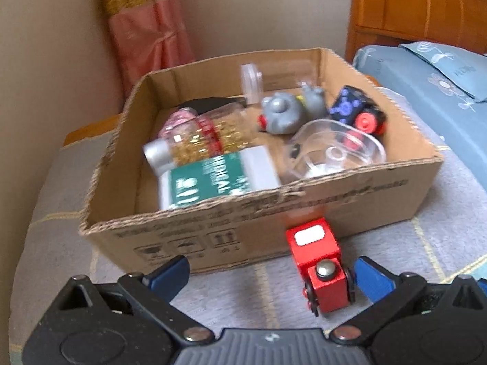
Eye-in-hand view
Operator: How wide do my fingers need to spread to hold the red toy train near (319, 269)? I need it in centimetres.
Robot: 2.6 centimetres
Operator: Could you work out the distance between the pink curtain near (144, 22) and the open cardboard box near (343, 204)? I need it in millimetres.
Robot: 756 millimetres
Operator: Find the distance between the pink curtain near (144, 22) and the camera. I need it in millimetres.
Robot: 538 millimetres
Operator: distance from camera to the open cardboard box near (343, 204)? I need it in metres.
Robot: 0.160 metres
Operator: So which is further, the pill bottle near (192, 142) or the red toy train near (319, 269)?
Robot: the pill bottle
